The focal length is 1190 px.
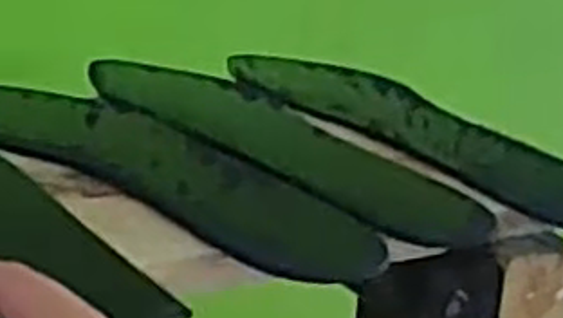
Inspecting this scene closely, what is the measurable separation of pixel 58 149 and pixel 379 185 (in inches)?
4.64

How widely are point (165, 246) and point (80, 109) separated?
126mm

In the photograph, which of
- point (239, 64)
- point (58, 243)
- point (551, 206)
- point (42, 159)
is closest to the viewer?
point (58, 243)

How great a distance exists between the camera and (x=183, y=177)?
40.9 centimetres

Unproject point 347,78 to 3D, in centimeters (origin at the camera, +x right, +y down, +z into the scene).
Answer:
(3.1, -3.9, 58.2)

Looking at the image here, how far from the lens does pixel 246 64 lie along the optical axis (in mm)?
607

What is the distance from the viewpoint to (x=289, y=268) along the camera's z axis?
0.363 metres

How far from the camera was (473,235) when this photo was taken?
428 mm

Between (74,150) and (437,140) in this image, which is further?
(437,140)

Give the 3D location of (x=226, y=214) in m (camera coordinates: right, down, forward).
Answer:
(-0.018, 0.018, 0.383)

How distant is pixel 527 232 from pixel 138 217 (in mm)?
157

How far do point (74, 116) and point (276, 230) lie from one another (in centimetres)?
12.7

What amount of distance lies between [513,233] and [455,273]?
0.026 m

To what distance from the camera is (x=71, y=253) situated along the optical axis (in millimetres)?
345

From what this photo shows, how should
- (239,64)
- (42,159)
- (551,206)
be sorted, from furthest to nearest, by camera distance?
(239,64), (551,206), (42,159)

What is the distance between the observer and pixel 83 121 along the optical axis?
45.8 centimetres

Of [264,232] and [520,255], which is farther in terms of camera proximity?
[520,255]

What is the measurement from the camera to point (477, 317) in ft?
1.464

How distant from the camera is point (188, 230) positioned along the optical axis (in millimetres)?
373

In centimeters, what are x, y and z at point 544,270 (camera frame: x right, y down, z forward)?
(9.5, 4.1, 44.9)

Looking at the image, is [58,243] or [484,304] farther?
[484,304]

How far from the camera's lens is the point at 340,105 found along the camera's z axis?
1.713ft
